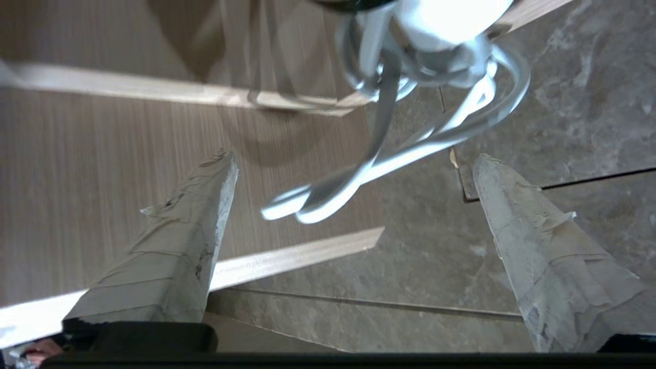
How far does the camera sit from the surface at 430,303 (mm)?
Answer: About 288 mm from the camera.
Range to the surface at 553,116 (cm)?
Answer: Its depth is about 22.5 cm.
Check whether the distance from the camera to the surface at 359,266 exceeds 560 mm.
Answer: no
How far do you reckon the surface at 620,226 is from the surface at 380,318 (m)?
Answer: They're about 0.217 m apart.
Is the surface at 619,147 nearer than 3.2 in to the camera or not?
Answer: no
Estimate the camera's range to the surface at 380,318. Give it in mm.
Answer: I'd estimate 337 mm.
